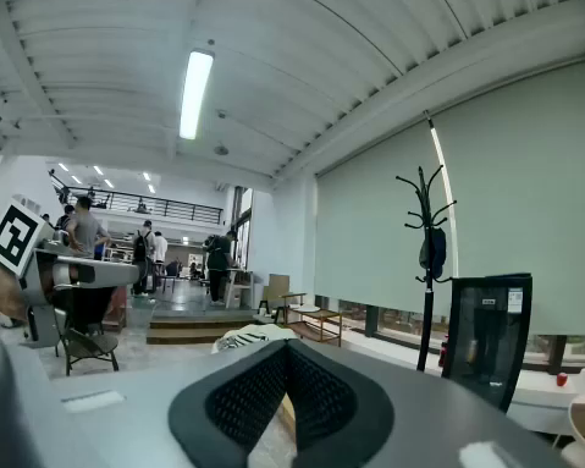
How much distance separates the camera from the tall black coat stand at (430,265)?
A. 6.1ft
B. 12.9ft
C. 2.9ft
C
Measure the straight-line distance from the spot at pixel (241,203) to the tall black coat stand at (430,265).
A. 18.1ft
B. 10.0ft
A
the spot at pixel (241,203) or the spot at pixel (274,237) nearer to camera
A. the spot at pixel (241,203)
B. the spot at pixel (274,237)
B
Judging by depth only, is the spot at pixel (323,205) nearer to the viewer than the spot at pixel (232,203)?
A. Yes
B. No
A
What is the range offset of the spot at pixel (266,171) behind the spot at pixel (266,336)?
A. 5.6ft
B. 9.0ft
A
